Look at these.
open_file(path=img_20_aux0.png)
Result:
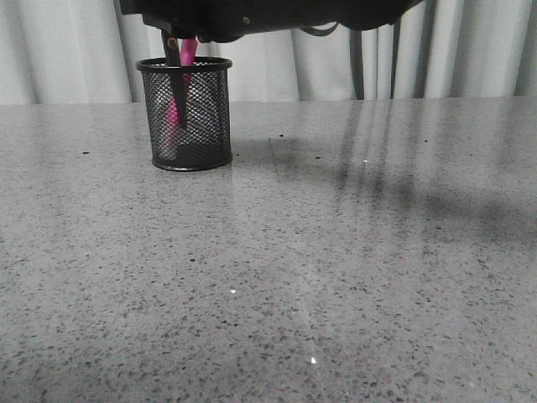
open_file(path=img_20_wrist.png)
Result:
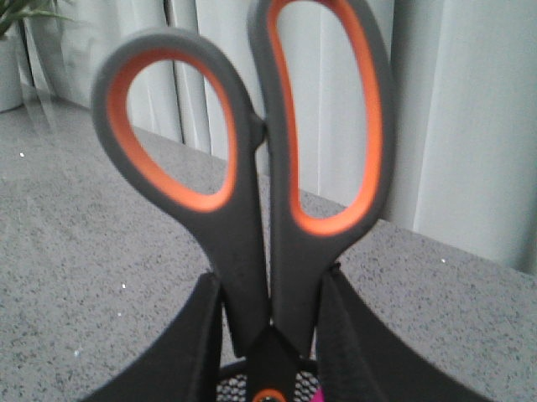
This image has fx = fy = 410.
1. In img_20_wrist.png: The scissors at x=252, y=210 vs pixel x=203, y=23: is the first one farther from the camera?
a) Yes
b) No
b
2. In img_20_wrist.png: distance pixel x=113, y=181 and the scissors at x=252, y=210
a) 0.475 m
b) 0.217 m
a
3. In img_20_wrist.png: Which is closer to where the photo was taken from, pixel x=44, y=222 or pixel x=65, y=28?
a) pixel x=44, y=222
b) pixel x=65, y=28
a
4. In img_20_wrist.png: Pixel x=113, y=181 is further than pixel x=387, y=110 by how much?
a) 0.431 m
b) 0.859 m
a
